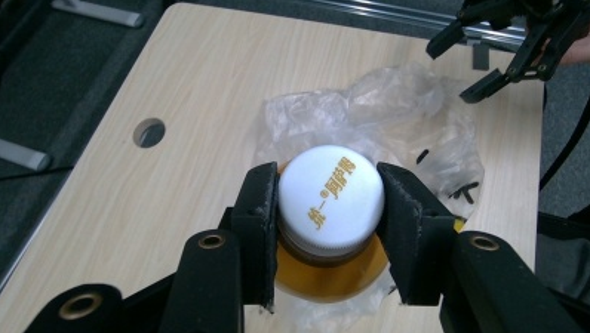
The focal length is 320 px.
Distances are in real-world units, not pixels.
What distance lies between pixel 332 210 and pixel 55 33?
1.940 metres

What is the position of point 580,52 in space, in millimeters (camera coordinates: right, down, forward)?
(270, -108, 300)

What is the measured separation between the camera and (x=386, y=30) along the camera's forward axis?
51.63 inches

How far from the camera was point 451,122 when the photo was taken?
41.8cm

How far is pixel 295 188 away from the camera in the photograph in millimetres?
92

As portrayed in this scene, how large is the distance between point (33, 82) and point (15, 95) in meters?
0.091

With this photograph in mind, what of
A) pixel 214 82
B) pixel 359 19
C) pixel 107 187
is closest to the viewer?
pixel 107 187

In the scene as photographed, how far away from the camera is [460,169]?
35.5 centimetres

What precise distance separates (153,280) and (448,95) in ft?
1.438

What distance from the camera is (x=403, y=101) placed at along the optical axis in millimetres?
435

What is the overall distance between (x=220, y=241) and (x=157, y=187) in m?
0.400

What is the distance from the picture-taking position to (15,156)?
49.76 inches

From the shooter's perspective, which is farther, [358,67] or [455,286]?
[358,67]

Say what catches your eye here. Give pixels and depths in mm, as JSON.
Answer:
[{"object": "white cap", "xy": [329, 196], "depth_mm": 91}]

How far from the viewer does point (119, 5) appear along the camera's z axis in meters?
1.519

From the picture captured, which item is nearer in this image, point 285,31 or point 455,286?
point 455,286

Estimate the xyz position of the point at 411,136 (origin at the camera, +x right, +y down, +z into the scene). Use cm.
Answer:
(15.2, -3.9, 41.8)

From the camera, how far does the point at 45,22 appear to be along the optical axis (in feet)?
5.104
